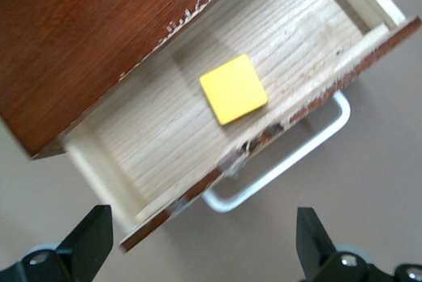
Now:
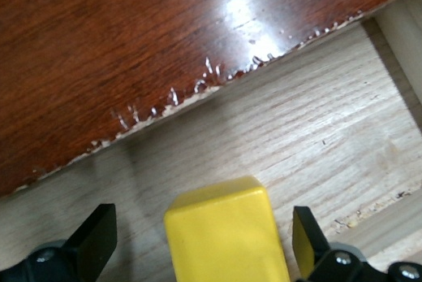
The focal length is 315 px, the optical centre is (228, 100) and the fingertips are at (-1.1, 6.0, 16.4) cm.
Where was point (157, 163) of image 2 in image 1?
[193, 66]
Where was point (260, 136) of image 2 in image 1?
[247, 38]
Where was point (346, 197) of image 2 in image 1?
[304, 61]
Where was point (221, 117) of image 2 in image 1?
[223, 32]
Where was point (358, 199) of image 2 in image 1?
[312, 61]
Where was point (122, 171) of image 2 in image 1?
[176, 74]
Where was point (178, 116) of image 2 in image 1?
[198, 35]
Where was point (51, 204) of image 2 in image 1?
[145, 99]
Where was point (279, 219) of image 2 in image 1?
[267, 82]
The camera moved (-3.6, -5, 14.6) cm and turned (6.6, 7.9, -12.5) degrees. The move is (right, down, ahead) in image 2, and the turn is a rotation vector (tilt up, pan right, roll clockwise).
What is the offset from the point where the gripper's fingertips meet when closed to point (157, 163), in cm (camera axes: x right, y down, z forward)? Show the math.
Same point in image 1: (193, 66)
Lens distortion: small
With the camera's turn undone = (193, 66) rotated by (-6.6, -7.9, 12.5) degrees = (153, 90)
Parallax in y = 90 - 163 = -73 px
Pixels from centre = 90 - 100 = -10 px
Depth = (focal length · move down - pixels from centre · move ahead) / parallax = (315 · (-5) - (-10) · 14.6) / (-73) = (-1575 - (-146)) / (-73) = -1429 / (-73) = 19.6 cm
Right of the camera = (x - centre x) · depth / focal length = (157 - 228) · 19.6 / 315 = -4.4 cm
Down from the camera = (y - centre y) · depth / focal length = (163 - 100) · 19.6 / 315 = 3.9 cm
From the fingertips = (right, down, depth) - fingertips = (-4.4, 3.9, 19.6) - (-1.1, 6.0, 16.4) = (-3.3, -2.1, 3.2) cm
Is that point where the fingertips would close? no
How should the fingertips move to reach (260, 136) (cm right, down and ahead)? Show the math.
Same point in image 1: (247, 38)
Lens distortion: small
With the camera's turn undone = (247, 38) rotated by (-6.6, -7.9, 12.5) degrees = (213, 76)
Parallax in y = 76 - 136 = -60 px
Pixels from centre = 76 - 100 = -24 px
Depth = (focal length · move down - pixels from centre · move ahead) / parallax = (315 · (-5) - (-24) · 14.6) / (-60) = (-1575 - (-350.4)) / (-60) = -1224.6 / (-60) = 20.4 cm
Right of the camera = (x - centre x) · depth / focal length = (260 - 228) · 20.4 / 315 = 2.1 cm
Down from the camera = (y - centre y) · depth / focal length = (136 - 100) · 20.4 / 315 = 2.3 cm
From the fingertips = (right, down, depth) - fingertips = (2.1, 2.3, 20.4) - (-1.1, 6.0, 16.4) = (3.2, -3.7, 4.0) cm
Is that point where the fingertips would close? no
